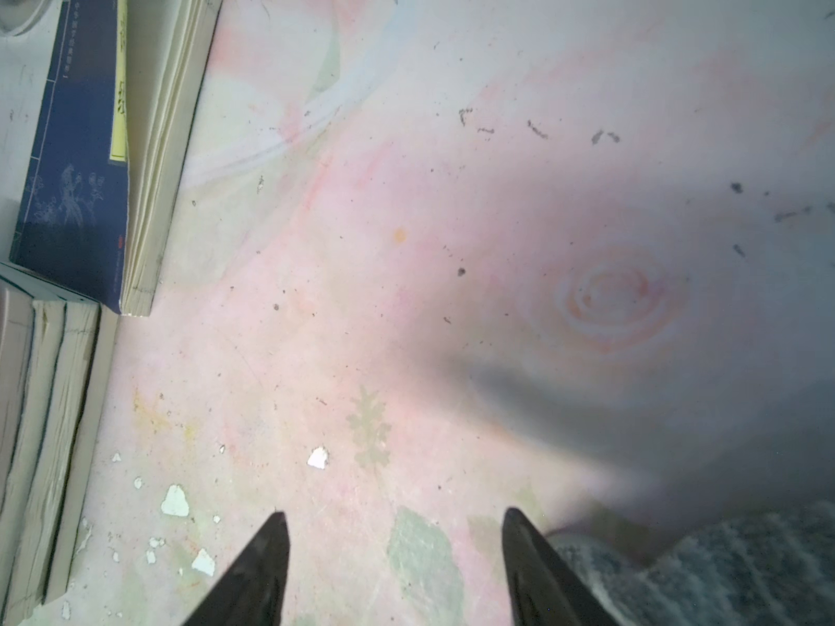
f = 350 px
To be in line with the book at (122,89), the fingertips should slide fifteen centimetres to the left.
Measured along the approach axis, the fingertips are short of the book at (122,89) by seventeen centimetres.
